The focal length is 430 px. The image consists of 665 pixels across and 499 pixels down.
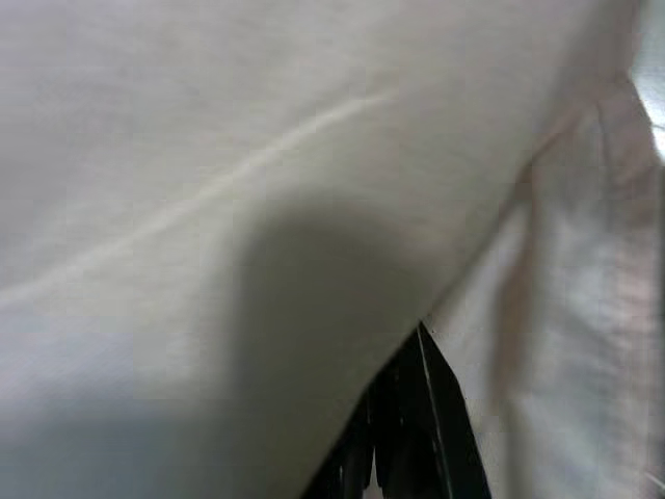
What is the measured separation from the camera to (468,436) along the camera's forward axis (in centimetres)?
6.8

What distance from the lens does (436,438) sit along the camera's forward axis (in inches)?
2.57

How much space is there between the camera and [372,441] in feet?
0.234
